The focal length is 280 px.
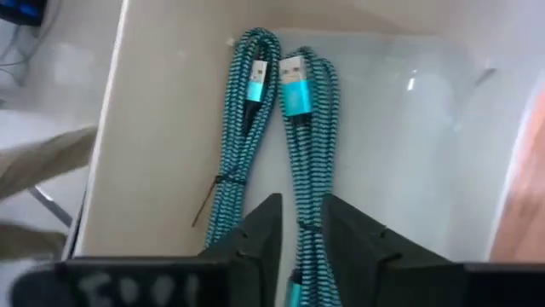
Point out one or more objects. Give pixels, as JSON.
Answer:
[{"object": "teal braided USB cable", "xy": [302, 145]}]

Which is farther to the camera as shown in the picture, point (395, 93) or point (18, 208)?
point (18, 208)

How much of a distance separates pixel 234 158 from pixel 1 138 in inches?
112.70

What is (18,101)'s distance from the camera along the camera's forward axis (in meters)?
2.012

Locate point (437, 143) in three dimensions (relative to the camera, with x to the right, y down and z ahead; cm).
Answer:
(7.6, -0.6, 12.8)

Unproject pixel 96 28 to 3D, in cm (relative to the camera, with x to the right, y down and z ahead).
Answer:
(-108.6, -77.4, 166.1)

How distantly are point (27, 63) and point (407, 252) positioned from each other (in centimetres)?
271.4

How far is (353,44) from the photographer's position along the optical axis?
0.473 feet

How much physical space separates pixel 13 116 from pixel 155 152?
271.4 centimetres

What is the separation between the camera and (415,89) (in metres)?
0.132

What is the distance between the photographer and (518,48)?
0.118m

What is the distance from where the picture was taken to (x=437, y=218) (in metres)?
0.127

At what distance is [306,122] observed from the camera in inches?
5.49

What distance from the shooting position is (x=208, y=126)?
0.511ft

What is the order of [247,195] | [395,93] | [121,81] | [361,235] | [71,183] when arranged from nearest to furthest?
[361,235] < [121,81] < [395,93] < [247,195] < [71,183]

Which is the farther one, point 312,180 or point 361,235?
point 312,180

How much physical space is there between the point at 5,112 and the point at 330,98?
2.870m

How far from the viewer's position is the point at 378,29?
0.142 m
